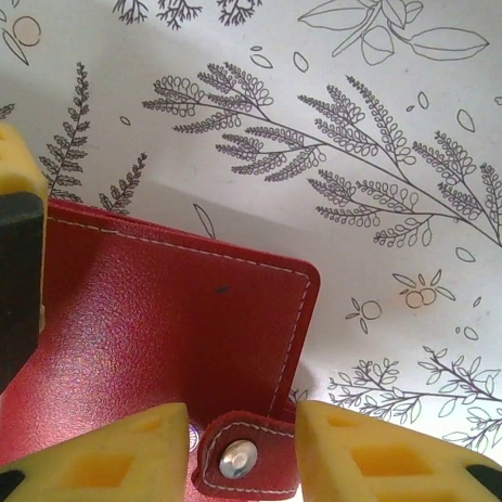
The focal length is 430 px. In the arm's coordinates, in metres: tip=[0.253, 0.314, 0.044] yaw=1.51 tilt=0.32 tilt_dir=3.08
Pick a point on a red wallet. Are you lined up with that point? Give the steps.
Red wallet: at (163, 314)
Going straight down, the gripper lands at: (242, 406)
Gap right in the image ≈ -0.019 m
Gap up in the image ≈ 0.021 m
Image right, in the arm's axes = (cos(yaw), sin(yaw)) = (cos(1.51), sin(1.51)) = (0.061, 0.998)
Image up, in the arm's axes = (-sin(yaw), cos(yaw)) = (-0.998, 0.061)
Move = gap right × image right + gap up × image up = -0.019 × (0.061, 0.998) + 0.021 × (-0.998, 0.061) = (-0.022, -0.018) m
Target = tip + move = (0.253, 0.314) + (-0.022, -0.018) = (0.231, 0.296) m
Length of the move = √((-0.022)² + (-0.018)²) = 0.028 m
Lined up (within 0.02 m)? 0.028 ≥ 0.02, so no
